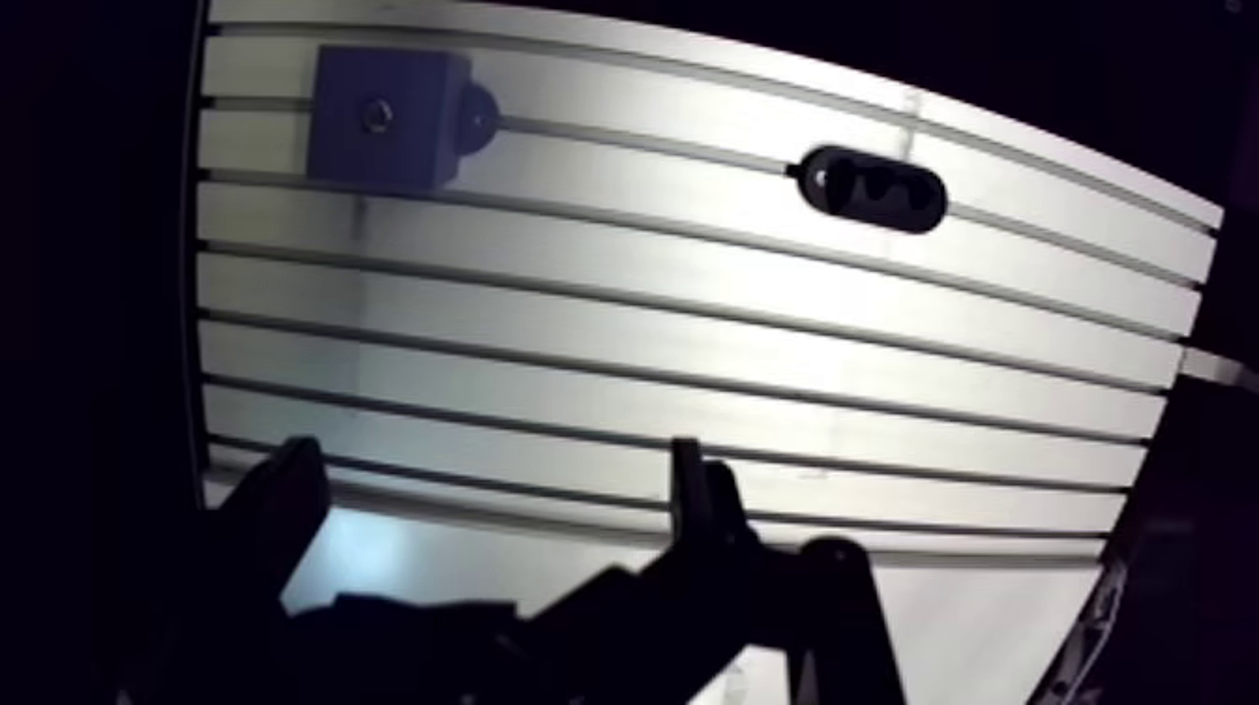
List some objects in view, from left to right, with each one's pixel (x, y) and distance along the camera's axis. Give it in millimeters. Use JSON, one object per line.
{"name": "purple box", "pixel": [386, 120], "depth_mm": 345}
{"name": "black oval plastic part", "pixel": [836, 180], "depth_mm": 422}

